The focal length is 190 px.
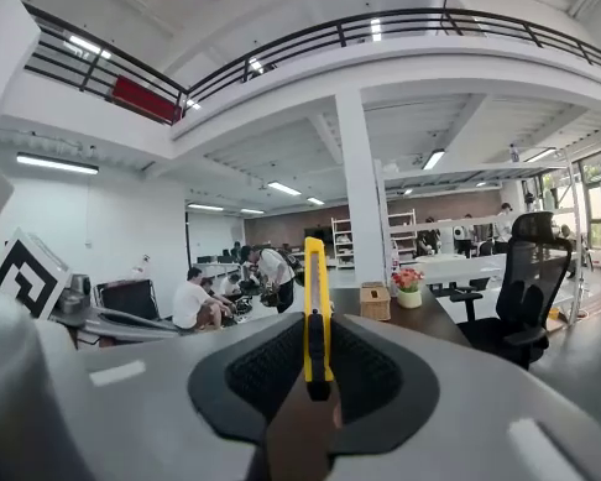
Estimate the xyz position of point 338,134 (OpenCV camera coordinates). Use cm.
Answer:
(51.9, -152.3, 238.5)

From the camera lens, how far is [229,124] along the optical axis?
67.12 inches

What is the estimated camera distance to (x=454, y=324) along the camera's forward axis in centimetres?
53.6

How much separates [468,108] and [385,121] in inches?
41.18

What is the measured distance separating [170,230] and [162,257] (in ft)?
1.816

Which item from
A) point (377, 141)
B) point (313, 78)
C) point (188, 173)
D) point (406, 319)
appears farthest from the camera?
point (188, 173)

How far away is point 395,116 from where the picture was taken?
184.9 centimetres

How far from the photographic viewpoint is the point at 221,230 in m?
5.376

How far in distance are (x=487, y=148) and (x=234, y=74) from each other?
4445 millimetres

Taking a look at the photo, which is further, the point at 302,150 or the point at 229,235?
the point at 229,235

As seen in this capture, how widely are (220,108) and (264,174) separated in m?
2.120

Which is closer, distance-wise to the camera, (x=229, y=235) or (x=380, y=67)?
(x=380, y=67)

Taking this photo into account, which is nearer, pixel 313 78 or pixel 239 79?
pixel 313 78

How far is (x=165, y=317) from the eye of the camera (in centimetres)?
301.3

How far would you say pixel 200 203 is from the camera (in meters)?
4.471

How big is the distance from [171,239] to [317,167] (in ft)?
10.637

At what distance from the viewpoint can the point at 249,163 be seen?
10.551 feet

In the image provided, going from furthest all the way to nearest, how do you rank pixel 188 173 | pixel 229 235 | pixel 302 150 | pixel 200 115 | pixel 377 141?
pixel 229 235
pixel 188 173
pixel 302 150
pixel 377 141
pixel 200 115

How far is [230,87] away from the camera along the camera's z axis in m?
1.992

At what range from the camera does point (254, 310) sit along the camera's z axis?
349.6cm

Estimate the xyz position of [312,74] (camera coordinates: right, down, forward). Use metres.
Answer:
(0.070, -1.463, 1.298)

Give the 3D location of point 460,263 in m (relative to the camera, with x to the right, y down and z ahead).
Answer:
(1.479, 0.244, 1.374)

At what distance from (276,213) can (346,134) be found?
13.399 feet
